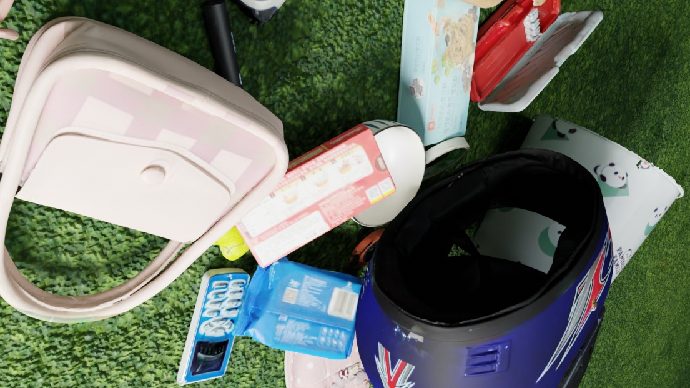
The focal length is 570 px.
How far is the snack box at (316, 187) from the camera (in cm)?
54.6
